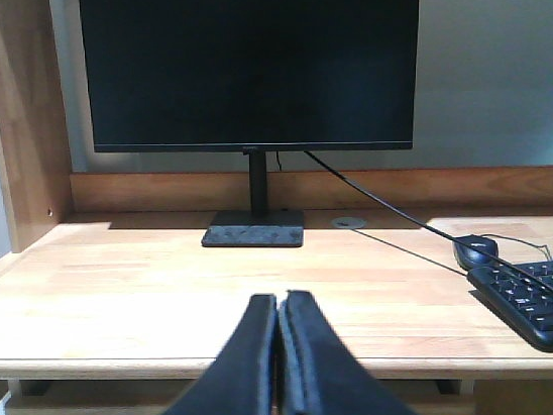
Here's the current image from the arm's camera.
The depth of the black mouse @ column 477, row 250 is 72.5 centimetres.
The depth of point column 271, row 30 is 78.3 centimetres.
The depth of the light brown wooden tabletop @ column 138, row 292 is 68.8 centimetres.
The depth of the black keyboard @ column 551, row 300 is 58.6 centimetres.
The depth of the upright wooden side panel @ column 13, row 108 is 80.2 centimetres.
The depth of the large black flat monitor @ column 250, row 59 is 79.5 centimetres.
